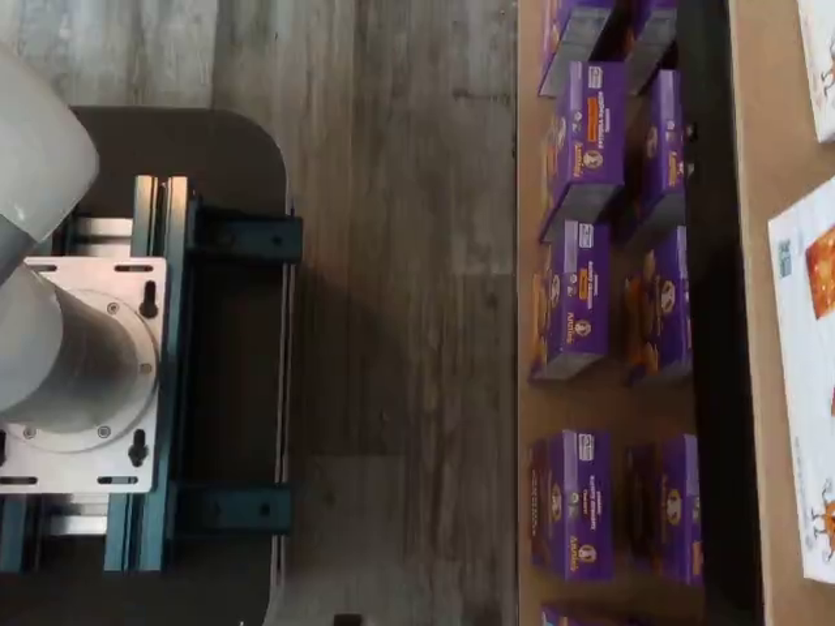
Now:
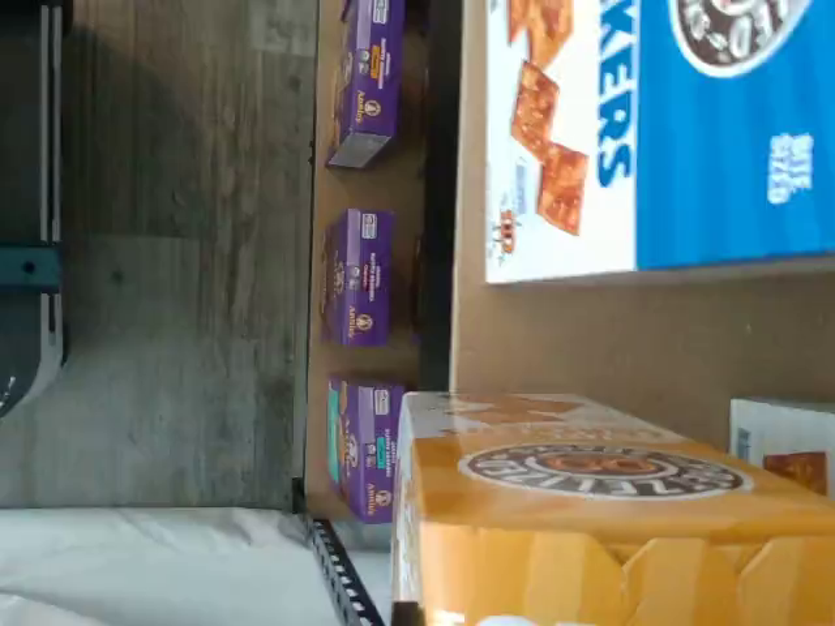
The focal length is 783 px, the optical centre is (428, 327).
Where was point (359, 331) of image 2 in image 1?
[581, 564]
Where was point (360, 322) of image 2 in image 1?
[583, 554]
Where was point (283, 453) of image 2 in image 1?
out of view
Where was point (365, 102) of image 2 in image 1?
[575, 323]
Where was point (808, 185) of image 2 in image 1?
out of view
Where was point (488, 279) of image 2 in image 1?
[810, 575]
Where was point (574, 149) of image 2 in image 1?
out of view
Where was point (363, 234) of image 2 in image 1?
[580, 456]
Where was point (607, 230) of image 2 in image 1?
out of view
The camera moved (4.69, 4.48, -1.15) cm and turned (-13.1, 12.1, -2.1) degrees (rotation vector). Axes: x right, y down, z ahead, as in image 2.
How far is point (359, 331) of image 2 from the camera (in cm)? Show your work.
In image 1: (581, 564)
Lens distortion: small
Corrected for the turn = (581, 564) rotated by (13.1, -12.1, 2.1) degrees = (405, 377)
Parallax in x = 405 - 359 = 46 px
Pixels from centre = 405 - 428 = -23 px
Depth = (focal length · move right - pixels from centre · move ahead) / parallax = (783 · 4.69 - (-23) · (-1.15)) / 46 = (3672.27 - 26.45) / 46 = 3645.82 / 46 = 79.3 cm
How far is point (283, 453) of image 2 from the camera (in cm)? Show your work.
In image 1: out of view, so can't triangulate
Depth ≈ 104.7 cm
